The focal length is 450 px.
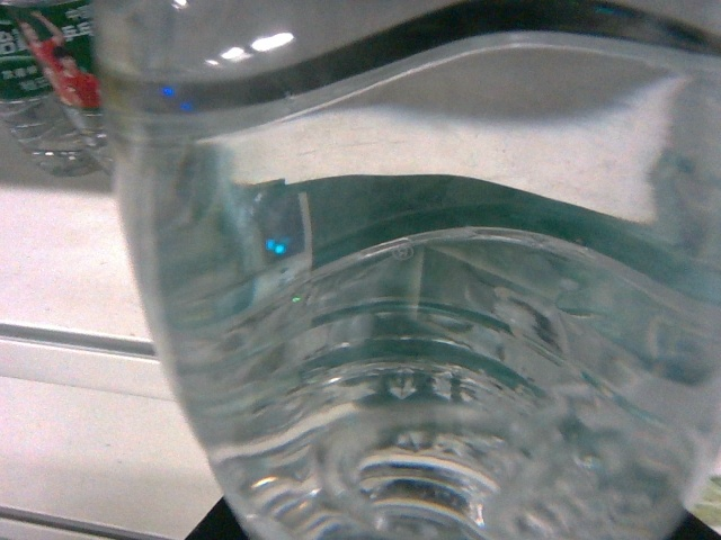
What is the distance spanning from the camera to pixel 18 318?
0.787ft

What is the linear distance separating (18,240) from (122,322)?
111mm

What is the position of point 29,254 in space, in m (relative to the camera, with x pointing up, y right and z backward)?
(0.014, -0.206, -0.272)

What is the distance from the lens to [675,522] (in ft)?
0.241

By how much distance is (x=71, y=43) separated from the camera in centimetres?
22.3

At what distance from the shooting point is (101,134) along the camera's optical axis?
0.870ft

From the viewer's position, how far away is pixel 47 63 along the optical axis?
233 mm

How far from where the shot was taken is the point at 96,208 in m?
0.297

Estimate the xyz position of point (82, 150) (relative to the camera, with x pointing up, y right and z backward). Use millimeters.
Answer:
(88, -196, -307)

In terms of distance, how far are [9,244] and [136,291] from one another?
103mm

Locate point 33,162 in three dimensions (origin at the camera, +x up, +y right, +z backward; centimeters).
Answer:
(8.7, -25.2, -33.7)

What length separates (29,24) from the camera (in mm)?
219

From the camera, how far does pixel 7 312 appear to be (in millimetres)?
244

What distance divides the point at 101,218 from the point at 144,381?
12.1cm

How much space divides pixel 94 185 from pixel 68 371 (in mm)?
140

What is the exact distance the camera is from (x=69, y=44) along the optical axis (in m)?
0.224
